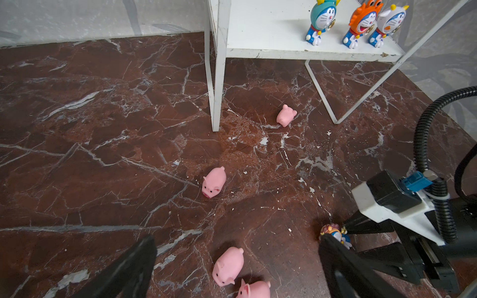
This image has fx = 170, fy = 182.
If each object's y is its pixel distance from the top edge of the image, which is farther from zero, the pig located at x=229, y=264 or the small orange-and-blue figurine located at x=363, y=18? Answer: The pig
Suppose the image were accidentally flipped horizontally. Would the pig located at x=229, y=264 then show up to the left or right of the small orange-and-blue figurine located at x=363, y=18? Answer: Right
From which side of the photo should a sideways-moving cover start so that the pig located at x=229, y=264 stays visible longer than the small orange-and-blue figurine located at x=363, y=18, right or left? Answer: Right
